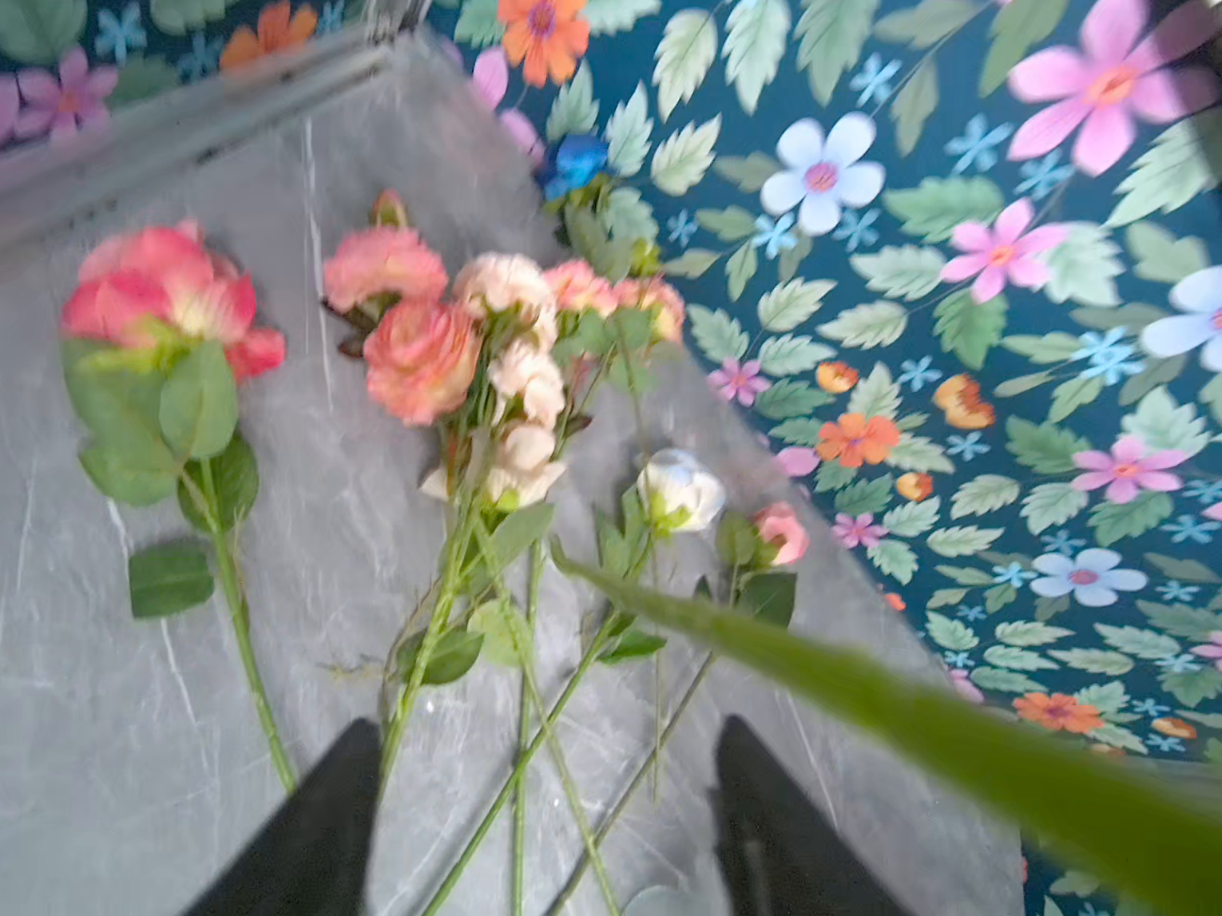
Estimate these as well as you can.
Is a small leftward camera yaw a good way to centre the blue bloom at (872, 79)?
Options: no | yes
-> no
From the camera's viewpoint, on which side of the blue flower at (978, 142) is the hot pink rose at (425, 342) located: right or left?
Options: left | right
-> left
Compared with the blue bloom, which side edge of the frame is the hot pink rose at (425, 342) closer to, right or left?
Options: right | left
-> left
